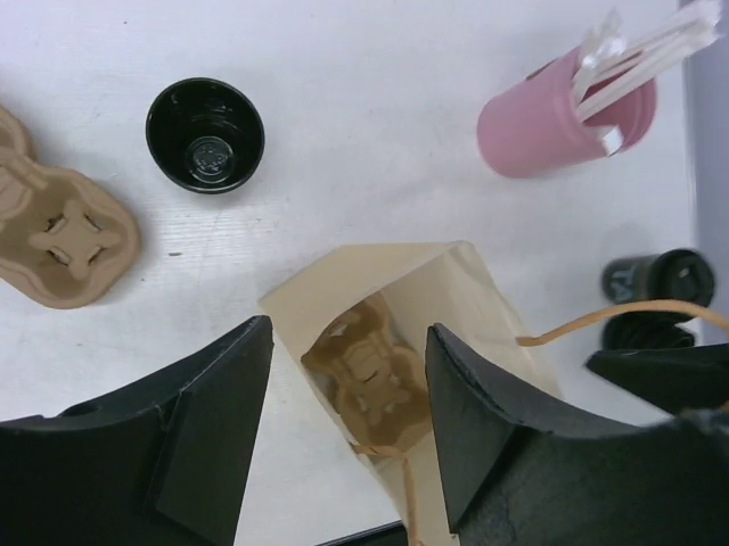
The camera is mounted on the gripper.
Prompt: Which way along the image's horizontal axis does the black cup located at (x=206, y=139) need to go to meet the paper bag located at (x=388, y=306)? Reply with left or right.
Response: right

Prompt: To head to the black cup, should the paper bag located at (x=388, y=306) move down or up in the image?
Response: up

